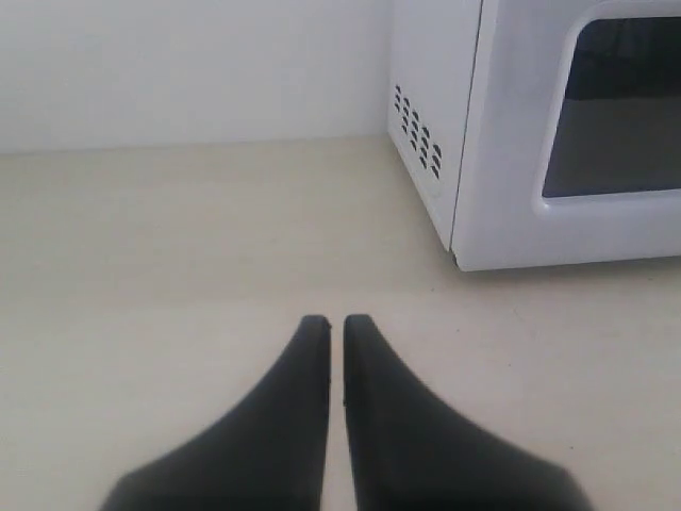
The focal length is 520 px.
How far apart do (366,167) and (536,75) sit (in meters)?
0.300

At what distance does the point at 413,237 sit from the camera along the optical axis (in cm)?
48.4

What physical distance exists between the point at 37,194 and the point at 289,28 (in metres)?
0.331

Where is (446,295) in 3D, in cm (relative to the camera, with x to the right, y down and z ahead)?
(8.5, 5.0, 41.3)

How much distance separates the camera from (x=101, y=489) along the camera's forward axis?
11.24 inches

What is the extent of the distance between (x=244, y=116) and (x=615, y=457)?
0.518 m

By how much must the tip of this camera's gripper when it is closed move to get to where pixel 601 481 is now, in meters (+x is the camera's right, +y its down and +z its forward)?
(0.138, 0.101, 0.161)

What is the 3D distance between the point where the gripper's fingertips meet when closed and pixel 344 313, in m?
0.281

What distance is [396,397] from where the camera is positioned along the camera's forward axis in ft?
0.253

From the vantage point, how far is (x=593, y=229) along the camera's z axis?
385 millimetres

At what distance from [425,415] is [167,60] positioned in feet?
2.002

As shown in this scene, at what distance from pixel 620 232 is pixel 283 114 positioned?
406 mm

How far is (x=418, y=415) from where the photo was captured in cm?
7.1

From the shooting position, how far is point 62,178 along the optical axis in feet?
1.977

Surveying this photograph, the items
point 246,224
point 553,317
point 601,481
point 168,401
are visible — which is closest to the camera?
point 601,481

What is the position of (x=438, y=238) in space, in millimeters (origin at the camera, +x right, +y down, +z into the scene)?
(93, 6, 481)

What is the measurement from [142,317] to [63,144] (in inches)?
13.92

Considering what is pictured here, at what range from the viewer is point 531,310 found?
0.395 metres

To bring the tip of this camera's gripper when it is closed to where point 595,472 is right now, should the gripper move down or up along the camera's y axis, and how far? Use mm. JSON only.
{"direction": "down", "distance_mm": 98}

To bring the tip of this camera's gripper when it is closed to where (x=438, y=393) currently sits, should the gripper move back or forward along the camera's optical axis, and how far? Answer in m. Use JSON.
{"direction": "forward", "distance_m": 0.213}

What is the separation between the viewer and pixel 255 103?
0.639 metres

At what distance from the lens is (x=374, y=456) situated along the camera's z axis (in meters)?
0.061

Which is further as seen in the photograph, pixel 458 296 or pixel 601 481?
pixel 458 296

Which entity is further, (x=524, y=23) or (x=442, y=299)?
(x=442, y=299)

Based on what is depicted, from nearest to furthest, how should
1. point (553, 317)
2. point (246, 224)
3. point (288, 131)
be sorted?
point (553, 317), point (246, 224), point (288, 131)

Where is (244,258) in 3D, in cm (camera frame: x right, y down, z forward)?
(-8.3, 2.3, 46.4)
